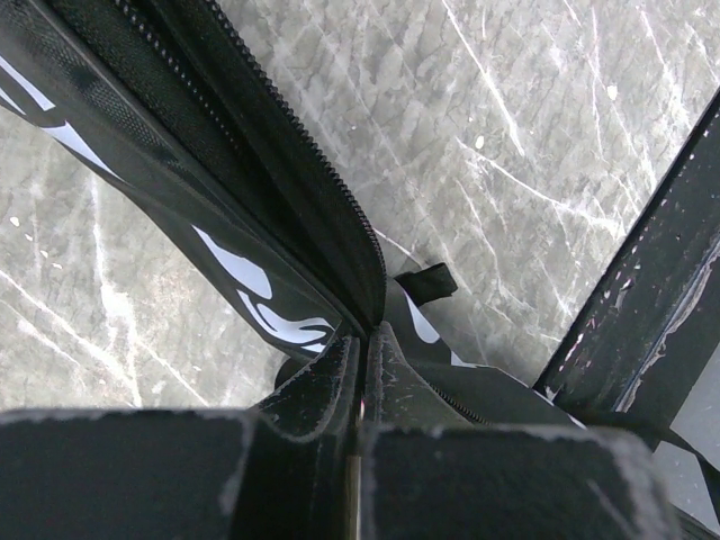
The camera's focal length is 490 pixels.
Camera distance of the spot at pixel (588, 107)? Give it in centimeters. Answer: Roughly 32.0 cm.
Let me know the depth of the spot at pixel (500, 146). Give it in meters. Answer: Close to 0.310 m.
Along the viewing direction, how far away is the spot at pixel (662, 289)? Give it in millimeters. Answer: Its depth is about 350 mm.
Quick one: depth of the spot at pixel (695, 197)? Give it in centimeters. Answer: The spot at pixel (695, 197) sits about 34.8 cm away.
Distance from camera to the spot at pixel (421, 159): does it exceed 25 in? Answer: No.
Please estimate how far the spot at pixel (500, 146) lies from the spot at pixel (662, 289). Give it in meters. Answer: Close to 0.171 m.
